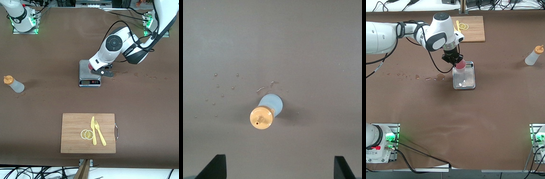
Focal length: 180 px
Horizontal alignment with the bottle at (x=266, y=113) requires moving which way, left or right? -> left
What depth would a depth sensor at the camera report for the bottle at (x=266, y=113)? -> 0.423 metres
